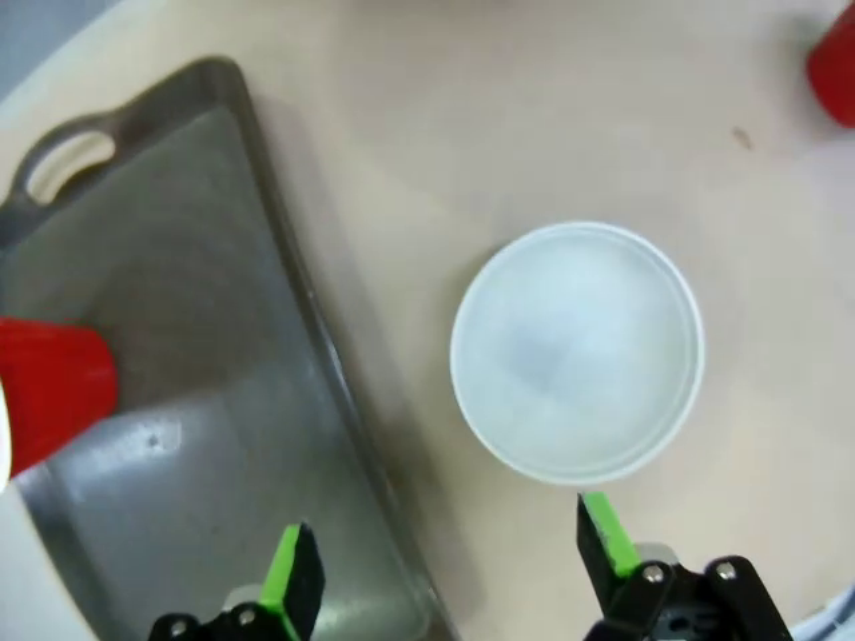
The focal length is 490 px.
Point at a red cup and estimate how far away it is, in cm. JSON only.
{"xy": [58, 367], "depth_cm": 20.2}
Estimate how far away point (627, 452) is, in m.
0.207
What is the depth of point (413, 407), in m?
0.253
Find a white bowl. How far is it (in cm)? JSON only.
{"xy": [577, 337], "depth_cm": 24.3}
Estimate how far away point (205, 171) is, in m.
0.249
